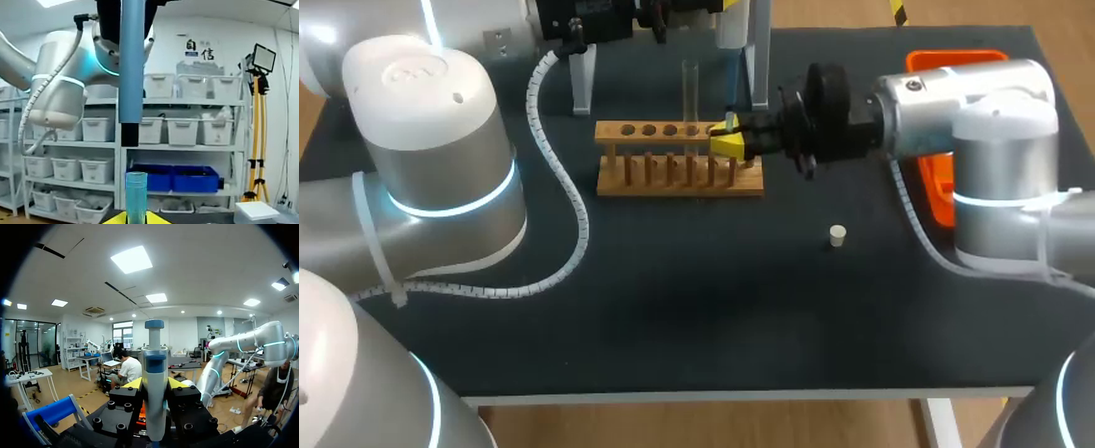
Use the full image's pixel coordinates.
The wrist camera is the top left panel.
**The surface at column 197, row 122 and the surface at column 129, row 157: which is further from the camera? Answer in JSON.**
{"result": "surface at column 129, row 157"}

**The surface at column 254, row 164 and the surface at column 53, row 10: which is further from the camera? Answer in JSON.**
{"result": "surface at column 53, row 10"}

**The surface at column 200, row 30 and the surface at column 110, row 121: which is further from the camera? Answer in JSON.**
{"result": "surface at column 200, row 30"}

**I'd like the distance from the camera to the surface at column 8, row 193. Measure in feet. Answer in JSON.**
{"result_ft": 7.2}

